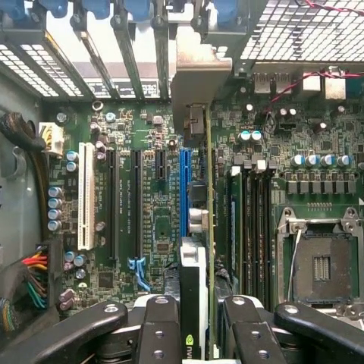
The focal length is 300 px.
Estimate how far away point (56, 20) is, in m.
0.148
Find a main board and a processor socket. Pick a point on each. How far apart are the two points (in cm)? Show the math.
Main board: pixel (158, 228), depth: about 25.2 cm
Processor socket: pixel (321, 265), depth: about 25.2 cm
Offset in the image plane: about 14.2 cm
Depth offset = 25.2 - 25.2 = 0.0 cm
Straight-line distance = sqrt(offset in the image plane^2 + depth offset^2) = sqrt(14.2^2 + 0.0^2) = 14.2 cm
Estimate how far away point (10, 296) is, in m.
0.180
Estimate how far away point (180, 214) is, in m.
0.250
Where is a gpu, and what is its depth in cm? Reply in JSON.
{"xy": [195, 296], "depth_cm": 12.1}
